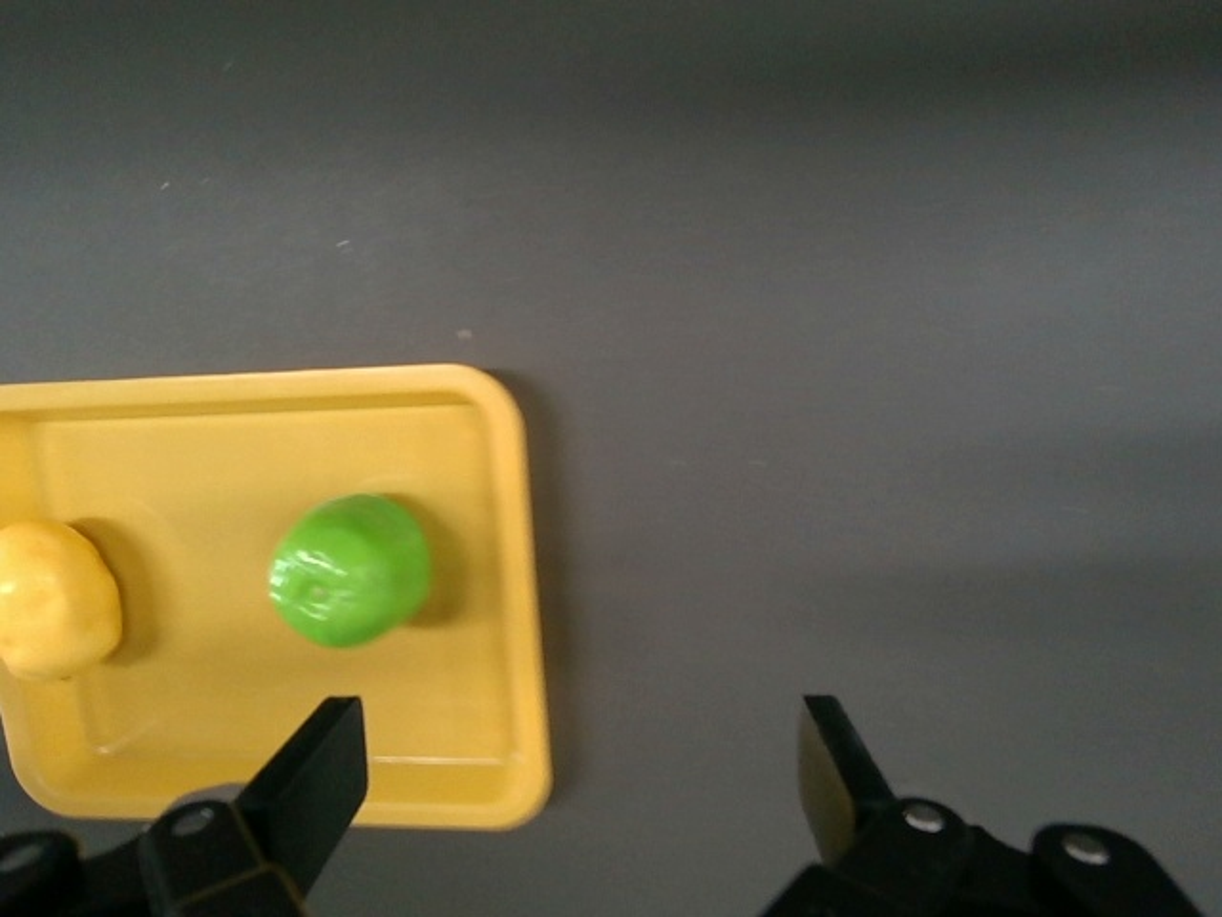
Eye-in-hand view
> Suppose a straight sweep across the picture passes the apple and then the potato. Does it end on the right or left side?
left
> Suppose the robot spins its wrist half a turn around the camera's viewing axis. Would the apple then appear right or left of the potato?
left
